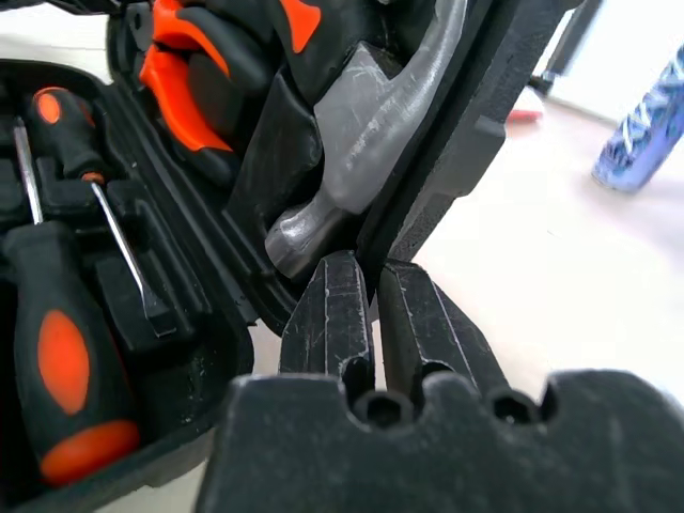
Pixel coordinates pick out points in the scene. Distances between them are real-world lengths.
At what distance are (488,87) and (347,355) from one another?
0.06m

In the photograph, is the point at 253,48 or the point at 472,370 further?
the point at 253,48

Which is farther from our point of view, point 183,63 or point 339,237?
point 183,63

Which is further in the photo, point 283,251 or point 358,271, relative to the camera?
point 283,251

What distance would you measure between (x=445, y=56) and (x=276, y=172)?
0.194 feet

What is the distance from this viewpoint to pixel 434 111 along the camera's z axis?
0.280 ft

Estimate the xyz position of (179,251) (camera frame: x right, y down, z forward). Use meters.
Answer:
(-0.056, -0.001, 0.149)

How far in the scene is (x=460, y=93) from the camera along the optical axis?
8.4cm

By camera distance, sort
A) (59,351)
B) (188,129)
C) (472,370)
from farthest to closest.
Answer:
(188,129) > (59,351) > (472,370)

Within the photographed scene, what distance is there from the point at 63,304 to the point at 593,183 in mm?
414

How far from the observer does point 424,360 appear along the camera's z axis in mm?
61

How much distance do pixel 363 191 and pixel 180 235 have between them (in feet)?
0.27

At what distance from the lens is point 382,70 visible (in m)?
0.09

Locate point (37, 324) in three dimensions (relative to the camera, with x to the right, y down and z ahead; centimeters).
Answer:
(-8.7, 2.0, 12.1)

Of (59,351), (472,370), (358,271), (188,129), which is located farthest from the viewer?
(188,129)

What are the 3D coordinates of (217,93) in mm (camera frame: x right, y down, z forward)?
(-44, -59, 155)

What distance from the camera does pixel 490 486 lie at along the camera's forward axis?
4.0 centimetres

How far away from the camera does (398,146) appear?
91 millimetres

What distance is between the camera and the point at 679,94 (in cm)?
34.2

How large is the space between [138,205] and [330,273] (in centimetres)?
10.8

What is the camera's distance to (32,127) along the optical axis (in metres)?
0.20

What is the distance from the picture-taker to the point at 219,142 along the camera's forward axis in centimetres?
16.3

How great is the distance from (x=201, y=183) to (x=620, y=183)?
1.241ft
